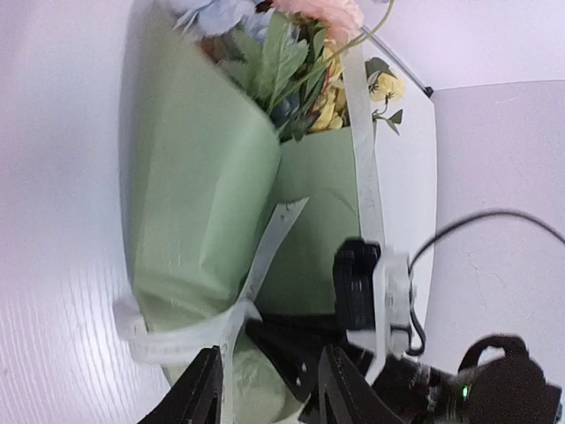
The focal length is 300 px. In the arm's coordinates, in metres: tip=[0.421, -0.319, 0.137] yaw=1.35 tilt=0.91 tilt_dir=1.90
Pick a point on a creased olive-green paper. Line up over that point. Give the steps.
Creased olive-green paper: pixel (213, 170)
Where the gripper would land: (140, 288)
Gap right in the picture ≈ 0.034 m
Gap up in the picture ≈ 0.072 m
Picture right, in the arm's axes = (cos(yaw), sin(yaw)) = (cos(1.35), sin(1.35)) = (0.219, 0.976)
Picture up, in the arm's axes = (-sin(yaw), cos(yaw)) = (-0.976, 0.219)
Move = gap right × picture right + gap up × picture up = 0.034 × (0.219, 0.976) + 0.072 × (-0.976, 0.219) = (-0.063, 0.049) m
New position = tip + move = (0.421, -0.319) + (-0.063, 0.049) = (0.358, -0.270) m
Distance to move = √((-0.063)² + 0.049²) = 0.080 m
Lined up before the move (within 0.02 m)? 0.080 ≥ 0.02, so no
